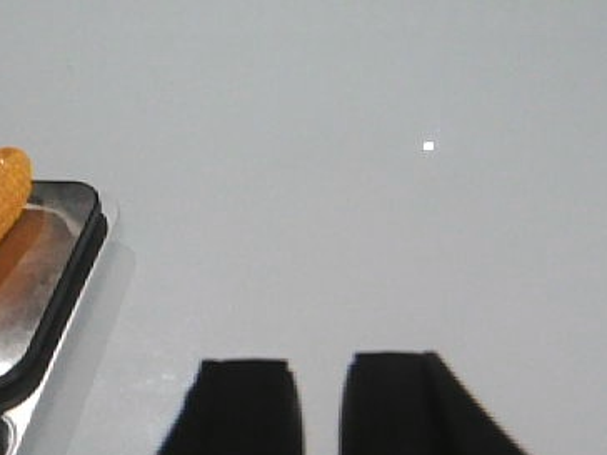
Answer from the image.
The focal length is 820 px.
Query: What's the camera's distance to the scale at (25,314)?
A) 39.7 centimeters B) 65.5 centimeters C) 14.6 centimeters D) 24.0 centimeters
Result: A) 39.7 centimeters
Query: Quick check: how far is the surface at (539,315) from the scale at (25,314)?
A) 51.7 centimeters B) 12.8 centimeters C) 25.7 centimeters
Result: C) 25.7 centimeters
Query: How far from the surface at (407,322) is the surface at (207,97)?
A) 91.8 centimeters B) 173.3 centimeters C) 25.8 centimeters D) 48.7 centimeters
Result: C) 25.8 centimeters
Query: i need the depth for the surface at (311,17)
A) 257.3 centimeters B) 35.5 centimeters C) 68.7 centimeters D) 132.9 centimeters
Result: C) 68.7 centimeters
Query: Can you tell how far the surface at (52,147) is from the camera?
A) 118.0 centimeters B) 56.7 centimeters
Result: B) 56.7 centimeters
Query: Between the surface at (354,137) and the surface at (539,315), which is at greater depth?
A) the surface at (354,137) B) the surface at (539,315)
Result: A) the surface at (354,137)
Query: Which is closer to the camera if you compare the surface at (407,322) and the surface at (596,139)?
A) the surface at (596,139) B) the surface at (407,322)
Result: B) the surface at (407,322)
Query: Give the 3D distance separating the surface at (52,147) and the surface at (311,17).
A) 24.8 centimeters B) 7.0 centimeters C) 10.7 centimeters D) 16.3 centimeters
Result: A) 24.8 centimeters
